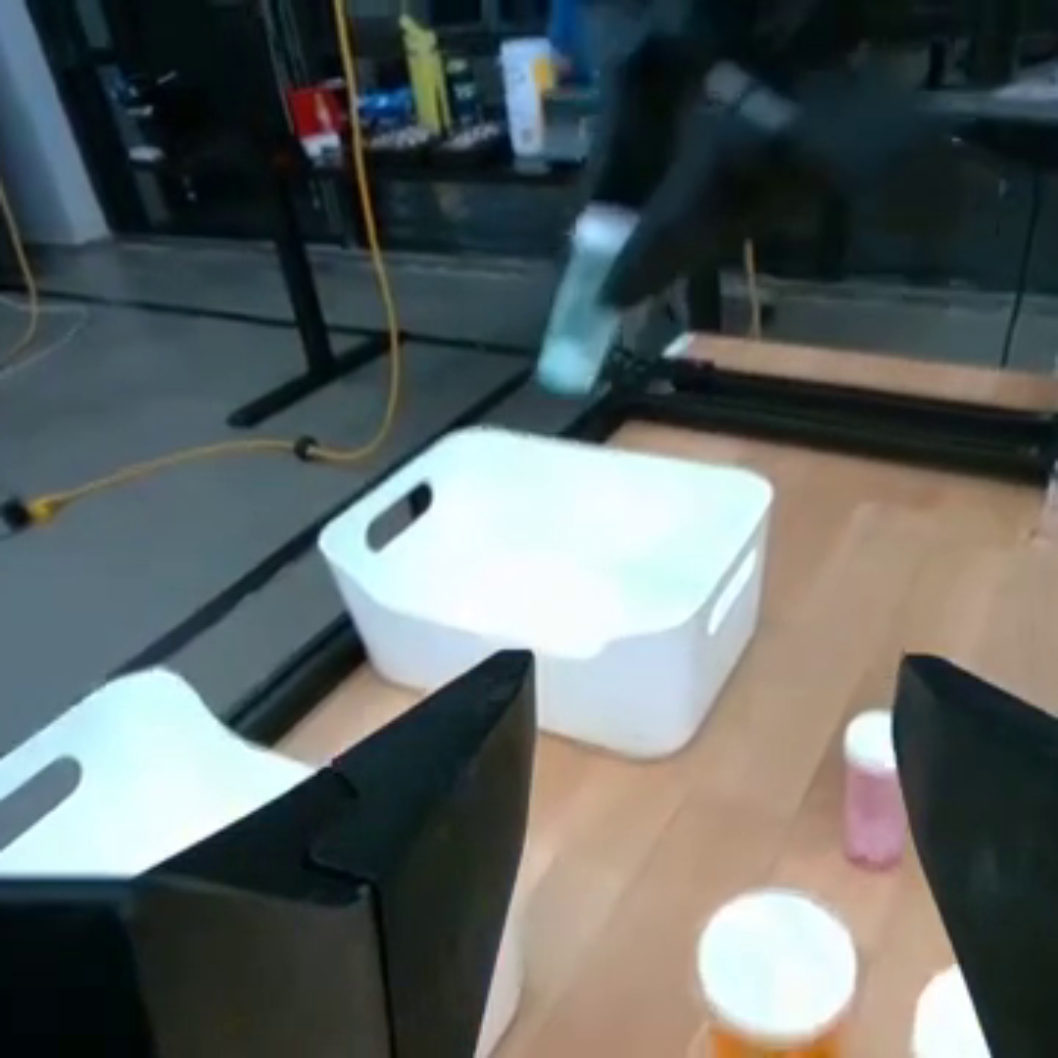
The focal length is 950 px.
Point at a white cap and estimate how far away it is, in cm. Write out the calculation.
Pixel: (777, 956)
Endpoints: (700, 968), (856, 968)
Size in pixels = 856 − 700 = 156 px
Physical size ≈ 4.5 cm
Distance from the camera = focal length × physical size / size in pixels = 950 × 4.5 / 156 = 27.4 cm
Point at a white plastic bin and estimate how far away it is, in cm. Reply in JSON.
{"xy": [580, 553], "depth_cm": 54.9}
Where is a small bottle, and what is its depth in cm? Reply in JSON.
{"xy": [874, 797], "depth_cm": 35.5}
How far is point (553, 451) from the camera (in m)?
0.526
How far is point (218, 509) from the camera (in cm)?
249.0
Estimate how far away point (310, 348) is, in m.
3.229
